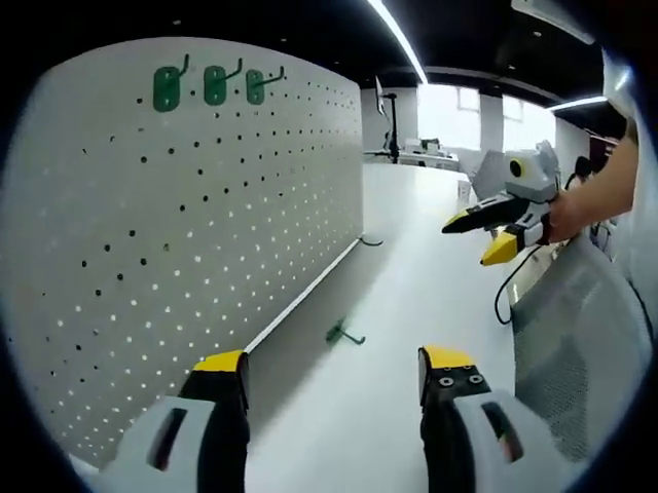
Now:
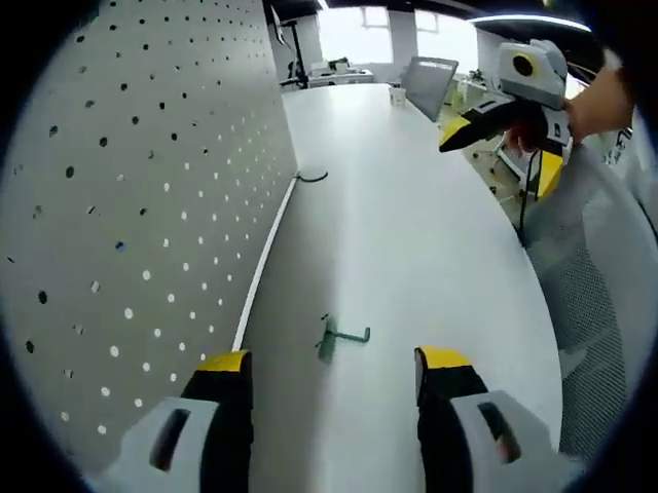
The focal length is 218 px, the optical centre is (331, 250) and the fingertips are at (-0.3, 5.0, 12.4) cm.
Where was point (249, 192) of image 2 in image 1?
[305, 234]
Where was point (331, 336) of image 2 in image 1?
[340, 332]
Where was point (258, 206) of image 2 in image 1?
[309, 247]
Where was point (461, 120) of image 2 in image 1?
[463, 212]
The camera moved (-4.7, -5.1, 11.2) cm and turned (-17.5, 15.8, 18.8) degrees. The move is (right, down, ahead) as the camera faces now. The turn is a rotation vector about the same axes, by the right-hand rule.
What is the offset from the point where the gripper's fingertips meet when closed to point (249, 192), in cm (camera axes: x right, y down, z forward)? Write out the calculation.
Match in image 1: (305, 234)
Lens distortion: too large to triangulate
Estimated depth ~ 21.8 cm
Right of the camera ~ -8.9 cm
Down from the camera ~ -6.3 cm
Offset = (right, down, depth) - fingertips = (-8.9, -6.3, 21.8) - (-0.3, 5.0, 12.4) = (-8.6, -11.3, 9.4) cm
If I closed now, would that point be between the fingertips? no
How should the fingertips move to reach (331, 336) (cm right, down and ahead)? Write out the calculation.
Match in image 1: (340, 332)
Lens distortion: small
Corrected for the turn = (340, 332) rotated by (17.5, -15.8, -18.8) degrees = (295, 266)
Parallax in y = 266 - 336 = -70 px
Pixels from centre = 266 - 250 = 16 px
Depth = (focal length * move down - pixels from centre * move ahead) / parallax = (218 * (-5.1) - 16 * 11.2) / (-70) = (-1111.8 - 179.2) / (-70) = -1291 / (-70) = 18.4 cm
Right of the camera ~ 0.0 cm
Down from the camera ~ 7.6 cm
Offset = (right, down, depth) - fingertips = (0.0, 7.6, 18.4) - (-0.3, 5.0, 12.4) = (0.3, 2.6, 6.0) cm
If I closed now, would that point be between the fingertips? no
